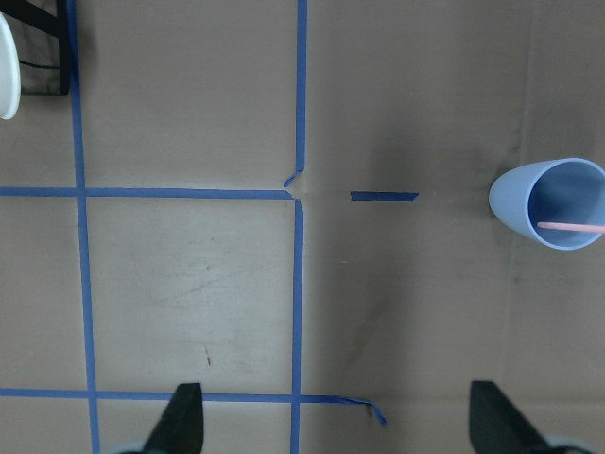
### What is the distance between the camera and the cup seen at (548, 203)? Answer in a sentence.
The cup seen at (548, 203) sits about 46.1 cm away.

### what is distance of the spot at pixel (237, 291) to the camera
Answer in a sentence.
I'd say 49.3 cm.

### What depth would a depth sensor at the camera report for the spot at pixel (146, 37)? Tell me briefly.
45.2 cm from the camera.

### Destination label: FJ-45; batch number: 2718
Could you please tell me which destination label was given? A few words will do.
Destination label FJ-45

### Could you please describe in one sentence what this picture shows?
A view down onto a greyish-brown surface marked with blue tape lines, with a light blue cup lying on its side at the right, part of a white round item and a black frame at the top left, and blurred dark gripper fingers at the bottom.

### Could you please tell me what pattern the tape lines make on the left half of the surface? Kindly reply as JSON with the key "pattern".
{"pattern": "grid"}

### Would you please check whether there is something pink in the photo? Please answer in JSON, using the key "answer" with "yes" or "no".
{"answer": "yes"}

